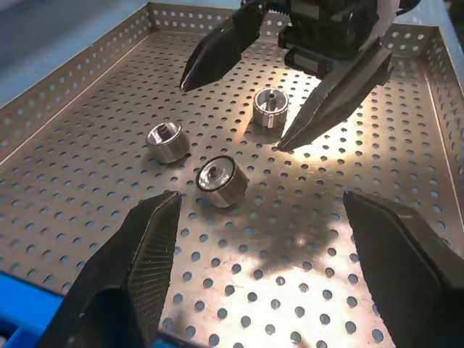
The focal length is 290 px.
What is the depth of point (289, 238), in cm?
20.3
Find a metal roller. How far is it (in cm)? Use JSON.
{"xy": [221, 180], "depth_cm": 20.8}
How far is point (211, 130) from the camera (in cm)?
28.5
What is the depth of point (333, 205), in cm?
22.0
